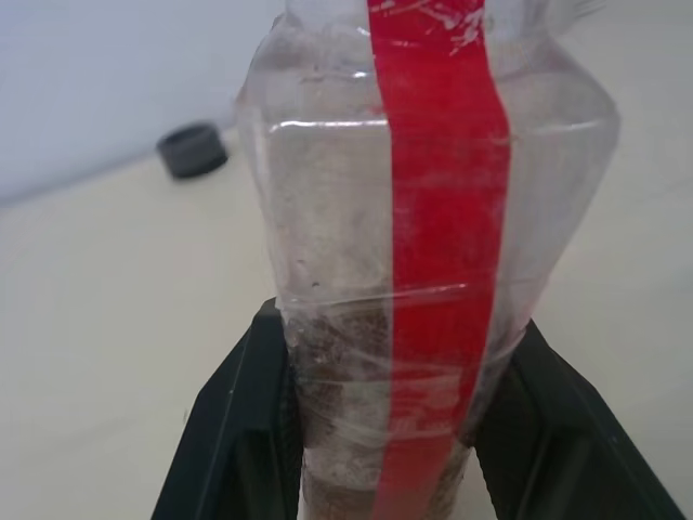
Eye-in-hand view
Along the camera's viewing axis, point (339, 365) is 6 cm out.
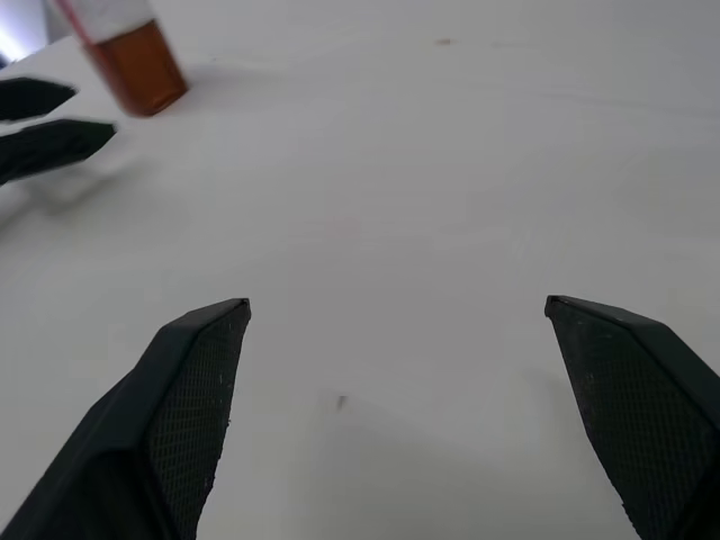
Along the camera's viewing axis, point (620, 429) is 7 cm out.
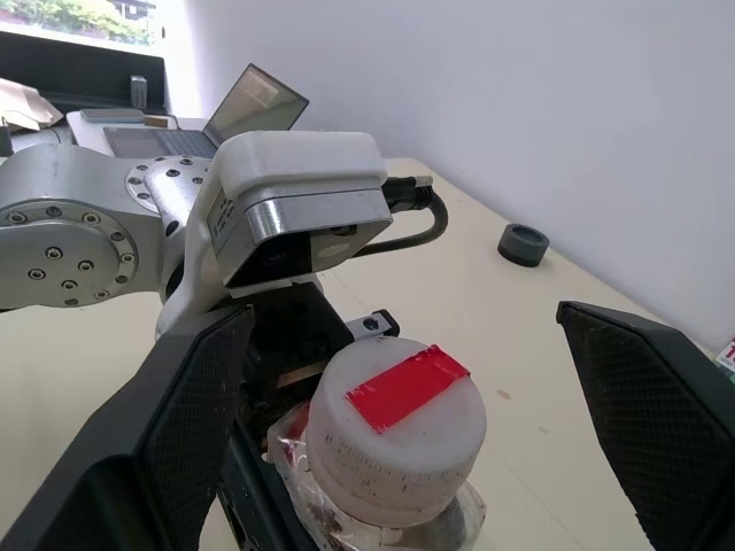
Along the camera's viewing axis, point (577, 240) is 67 cm out.
